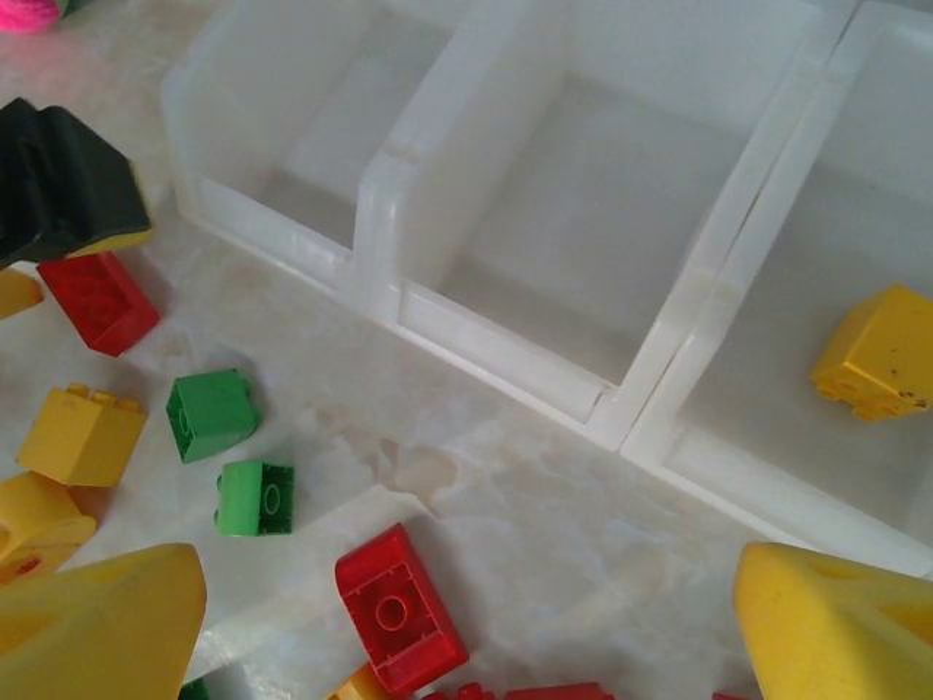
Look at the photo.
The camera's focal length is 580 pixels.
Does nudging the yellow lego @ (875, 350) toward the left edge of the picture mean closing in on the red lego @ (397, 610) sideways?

yes

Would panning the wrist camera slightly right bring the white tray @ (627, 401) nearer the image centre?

yes

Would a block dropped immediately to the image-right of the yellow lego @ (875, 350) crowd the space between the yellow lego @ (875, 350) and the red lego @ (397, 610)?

no

